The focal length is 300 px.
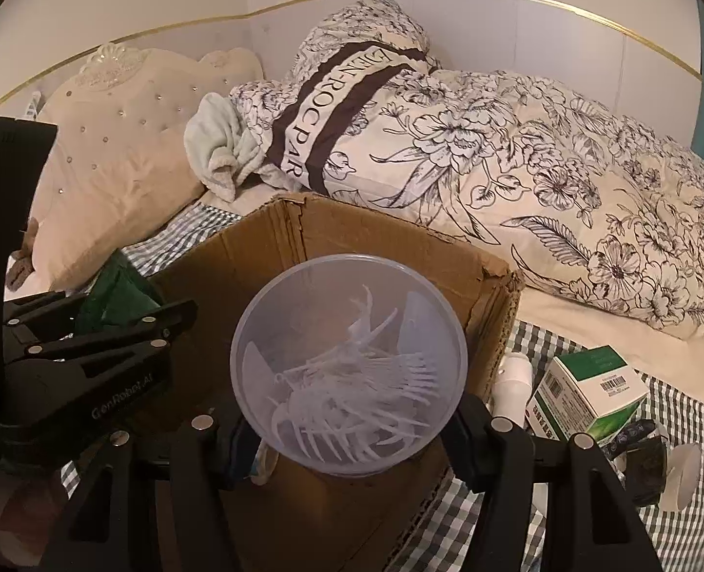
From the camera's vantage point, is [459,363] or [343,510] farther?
[343,510]

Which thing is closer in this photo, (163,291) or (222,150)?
(163,291)

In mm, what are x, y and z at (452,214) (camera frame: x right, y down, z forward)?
(130, -93, 370)

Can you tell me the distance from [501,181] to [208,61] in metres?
1.474

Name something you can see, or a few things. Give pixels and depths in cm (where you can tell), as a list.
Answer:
- white bottle (512, 388): 24.7 cm
- box (353, 232): 26.3 cm
- dark roll (651, 471)
- floral duvet (524, 154): 34.0 cm
- green-white carton (592, 393): 17.0 cm

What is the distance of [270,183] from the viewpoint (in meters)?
0.621

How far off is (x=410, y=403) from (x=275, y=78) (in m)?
1.719

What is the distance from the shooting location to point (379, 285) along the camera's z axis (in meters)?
0.094

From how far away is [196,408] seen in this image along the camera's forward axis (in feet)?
0.856

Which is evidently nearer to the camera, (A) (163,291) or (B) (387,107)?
(A) (163,291)

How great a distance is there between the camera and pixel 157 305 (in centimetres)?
15.2

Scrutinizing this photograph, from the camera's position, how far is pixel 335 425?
0.260 ft

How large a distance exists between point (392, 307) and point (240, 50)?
5.684 ft

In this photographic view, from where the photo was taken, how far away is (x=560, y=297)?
0.362m

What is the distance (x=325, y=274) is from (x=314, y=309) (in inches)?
0.47

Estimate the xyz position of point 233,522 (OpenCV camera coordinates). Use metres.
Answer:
(-0.101, 0.202, 0.183)

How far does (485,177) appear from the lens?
35.1 cm

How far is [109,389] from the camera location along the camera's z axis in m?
0.073
